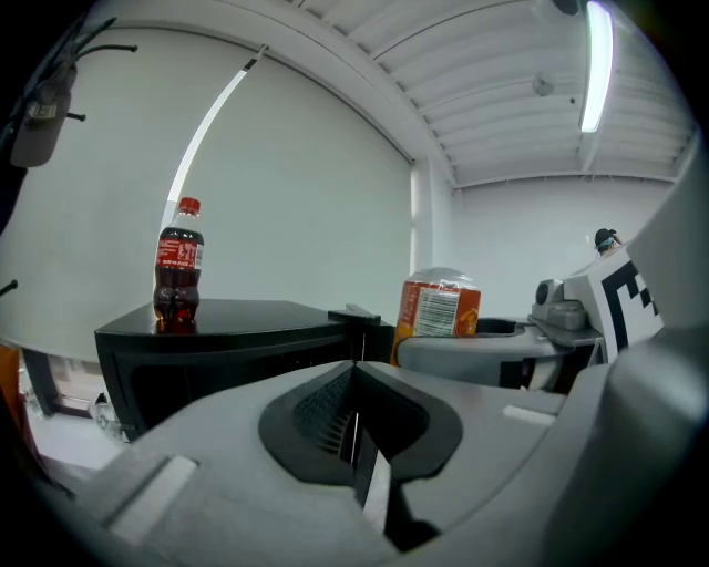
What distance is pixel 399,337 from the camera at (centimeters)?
around 12.2 cm
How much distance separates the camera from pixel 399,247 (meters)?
around 1.460 m
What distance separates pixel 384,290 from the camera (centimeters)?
around 132.3 cm
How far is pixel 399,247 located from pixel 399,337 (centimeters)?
around 143.1 cm
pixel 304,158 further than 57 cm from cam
yes
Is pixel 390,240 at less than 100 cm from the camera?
no
